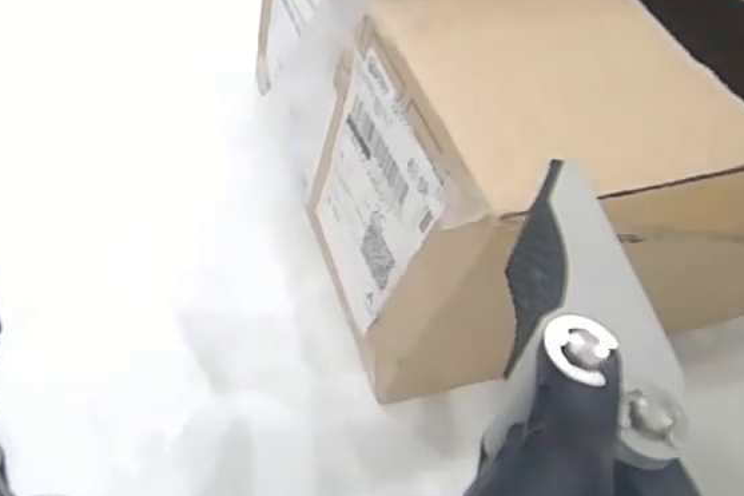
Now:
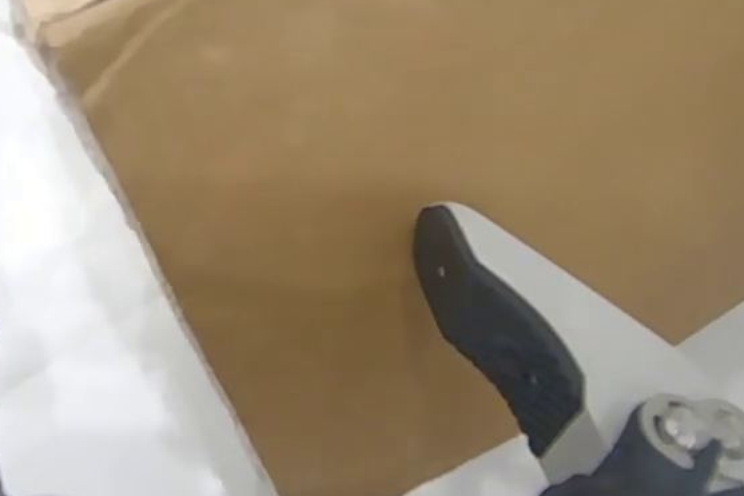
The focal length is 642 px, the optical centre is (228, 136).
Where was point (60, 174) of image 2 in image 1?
[288, 244]
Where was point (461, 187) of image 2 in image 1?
hidden
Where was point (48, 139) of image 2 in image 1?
[283, 215]
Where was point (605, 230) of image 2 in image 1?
hidden
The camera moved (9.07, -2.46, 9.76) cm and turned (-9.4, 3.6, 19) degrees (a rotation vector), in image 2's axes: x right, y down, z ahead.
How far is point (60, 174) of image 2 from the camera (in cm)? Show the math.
In image 1: (288, 244)
Lens distortion: small
With the camera's turn undone = (288, 244) rotated by (9.4, -3.6, -19) degrees = (262, 121)
Parallax in x = 262 − 60 = 202 px
Pixels from centre = 262 − 228 = 34 px
Depth = (focal length × move right − pixels from centre × move ahead) ÷ parallax = (642 × 9.07 − 34 × 9.76) ÷ 202 = (5822.94 − 331.84) ÷ 202 = 5491.1 ÷ 202 = 27.2 cm
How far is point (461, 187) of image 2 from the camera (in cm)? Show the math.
In image 1: hidden, so can't triangulate
Estimated depth ≈ 12.5 cm
